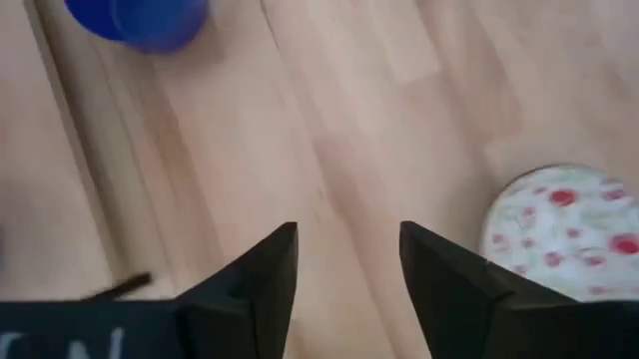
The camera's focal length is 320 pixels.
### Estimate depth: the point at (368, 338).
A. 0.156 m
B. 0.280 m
B. 0.280 m

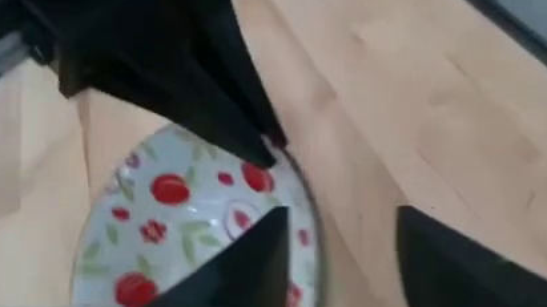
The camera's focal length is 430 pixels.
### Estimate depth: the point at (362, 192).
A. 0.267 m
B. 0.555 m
A. 0.267 m

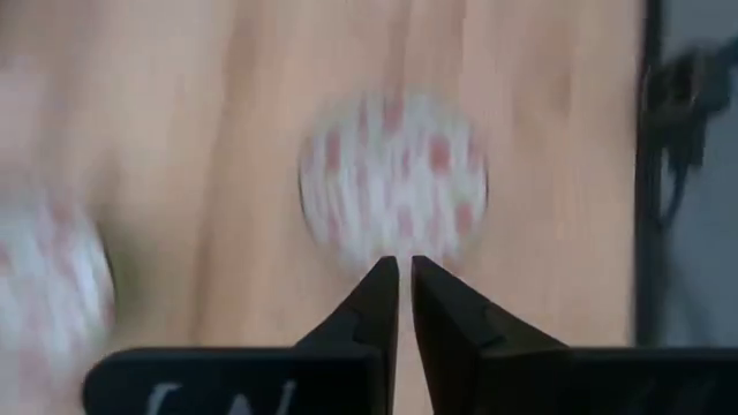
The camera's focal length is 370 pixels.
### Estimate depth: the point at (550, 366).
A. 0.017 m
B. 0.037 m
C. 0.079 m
B. 0.037 m

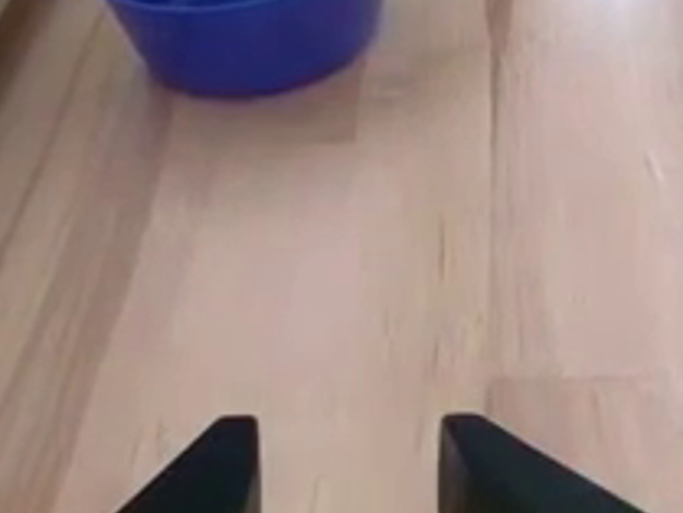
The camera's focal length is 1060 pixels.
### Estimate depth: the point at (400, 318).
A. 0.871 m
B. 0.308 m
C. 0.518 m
B. 0.308 m

